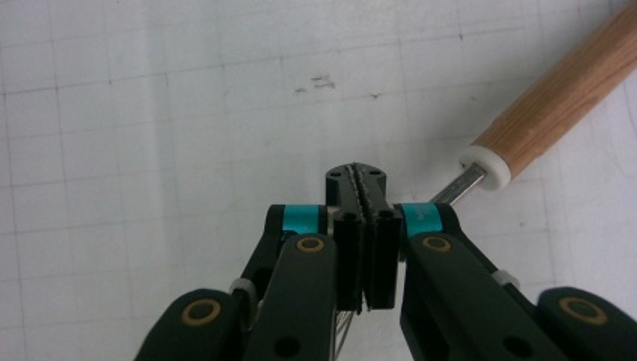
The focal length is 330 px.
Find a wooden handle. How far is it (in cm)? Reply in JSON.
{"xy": [582, 78], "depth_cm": 10.6}
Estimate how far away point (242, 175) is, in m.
0.127
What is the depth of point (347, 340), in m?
0.123
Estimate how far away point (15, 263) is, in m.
0.132
